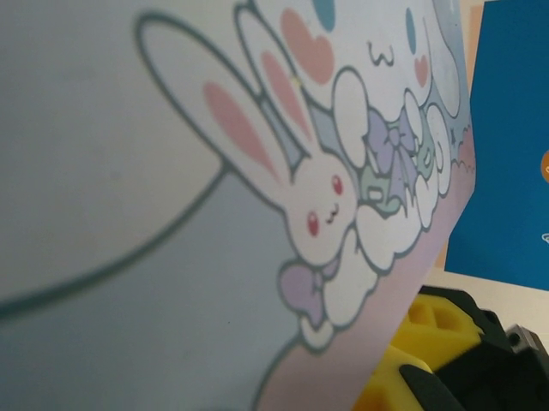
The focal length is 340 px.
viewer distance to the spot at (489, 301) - 552 mm
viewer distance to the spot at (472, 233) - 544 mm
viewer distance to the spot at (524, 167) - 497 mm
